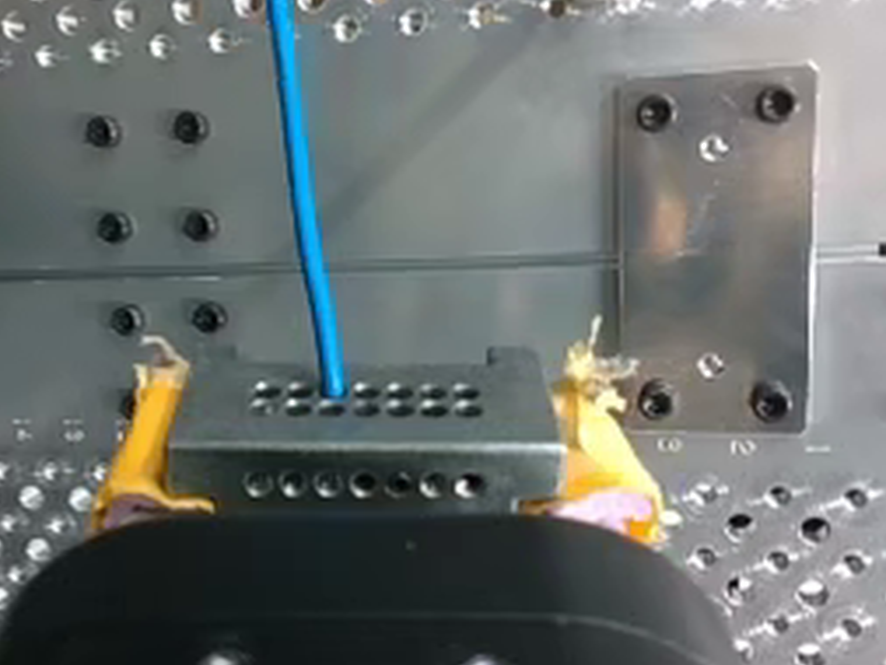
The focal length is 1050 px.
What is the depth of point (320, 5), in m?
0.315
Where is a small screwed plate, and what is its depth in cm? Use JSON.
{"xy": [716, 243], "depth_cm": 29.2}
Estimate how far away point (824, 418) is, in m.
0.299
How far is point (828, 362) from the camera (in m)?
0.297
